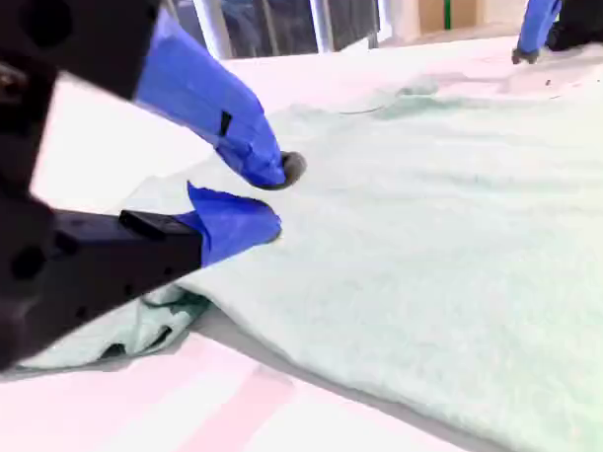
In this image, which is closer: pixel [157, 391] or pixel [562, 109]? Return JSON.
Answer: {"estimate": "pixel [157, 391]"}
In this image, which is closer: pixel [442, 446] or pixel [454, 225]? Return JSON.
Answer: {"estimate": "pixel [442, 446]"}
In this image, which is closer: pixel [600, 192] or pixel [500, 111]? Return JSON.
Answer: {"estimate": "pixel [600, 192]"}
depth from camera for pixel [475, 313]
(in m) Return JSON.
Answer: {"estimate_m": 0.168}
